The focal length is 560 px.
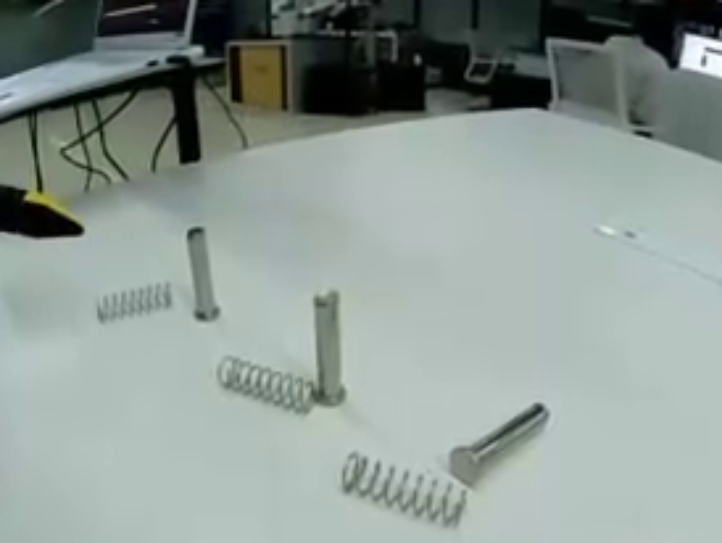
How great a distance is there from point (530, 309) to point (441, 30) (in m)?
5.893

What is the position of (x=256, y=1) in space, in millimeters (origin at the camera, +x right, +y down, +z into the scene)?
(-1107, -3038, 5626)

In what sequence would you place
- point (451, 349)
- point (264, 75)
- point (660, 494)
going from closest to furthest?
point (660, 494)
point (451, 349)
point (264, 75)

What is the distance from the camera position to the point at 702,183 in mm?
733

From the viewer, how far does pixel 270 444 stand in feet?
0.804

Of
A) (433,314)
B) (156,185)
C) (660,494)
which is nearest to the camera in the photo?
(660,494)

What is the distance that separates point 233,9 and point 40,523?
6274 millimetres

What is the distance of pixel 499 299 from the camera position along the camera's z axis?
37.4 cm

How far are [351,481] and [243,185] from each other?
44.1cm

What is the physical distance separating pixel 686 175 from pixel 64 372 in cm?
86.1

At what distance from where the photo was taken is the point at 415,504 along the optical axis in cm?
21.4

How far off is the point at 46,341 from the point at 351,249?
241 mm

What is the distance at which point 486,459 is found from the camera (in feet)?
0.761

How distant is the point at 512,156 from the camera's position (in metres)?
0.751

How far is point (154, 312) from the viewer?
1.164ft

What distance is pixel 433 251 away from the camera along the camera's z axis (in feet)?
1.464

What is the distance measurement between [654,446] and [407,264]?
23.1 centimetres

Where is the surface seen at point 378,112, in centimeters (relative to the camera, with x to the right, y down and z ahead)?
(18.1, -162.1, 549.8)

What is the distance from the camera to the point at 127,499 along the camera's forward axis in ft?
0.686

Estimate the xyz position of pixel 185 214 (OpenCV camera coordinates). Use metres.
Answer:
(-0.170, -0.058, 0.526)

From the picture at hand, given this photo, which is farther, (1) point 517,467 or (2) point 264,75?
(2) point 264,75

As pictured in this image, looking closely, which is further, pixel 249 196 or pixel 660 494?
pixel 249 196

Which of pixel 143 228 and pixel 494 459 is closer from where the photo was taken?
pixel 494 459
